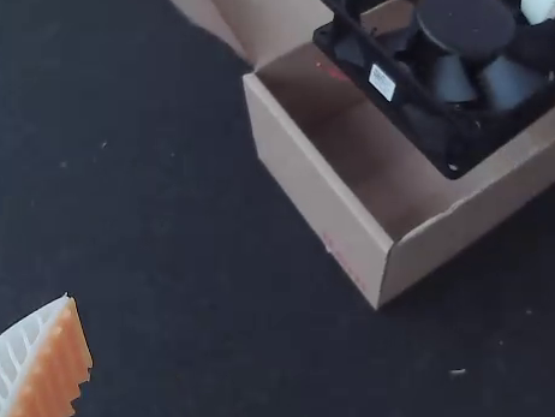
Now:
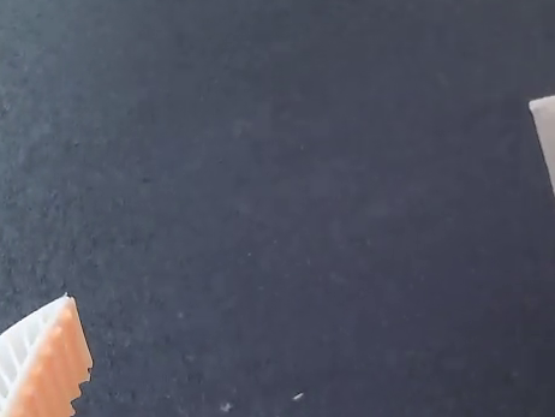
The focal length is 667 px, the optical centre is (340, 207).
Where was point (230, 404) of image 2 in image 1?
[63, 164]
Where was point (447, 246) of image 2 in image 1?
[177, 47]
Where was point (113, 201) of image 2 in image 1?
out of view
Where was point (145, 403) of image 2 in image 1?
[15, 182]
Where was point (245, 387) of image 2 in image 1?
[70, 152]
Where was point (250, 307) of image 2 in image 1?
[68, 111]
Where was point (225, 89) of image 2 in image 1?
[42, 15]
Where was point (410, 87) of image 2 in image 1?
out of view
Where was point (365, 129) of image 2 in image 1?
[122, 7]
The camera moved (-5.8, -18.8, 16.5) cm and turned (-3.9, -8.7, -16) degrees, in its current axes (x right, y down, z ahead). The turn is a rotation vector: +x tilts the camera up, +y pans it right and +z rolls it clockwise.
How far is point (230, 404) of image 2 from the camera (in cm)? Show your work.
Match in image 1: (63, 164)
Lens distortion: too large to triangulate
Estimated depth ≈ 27.7 cm
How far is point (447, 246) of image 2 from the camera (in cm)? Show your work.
Match in image 1: (177, 47)
Lens distortion: too large to triangulate
Estimated depth ≈ 30.6 cm
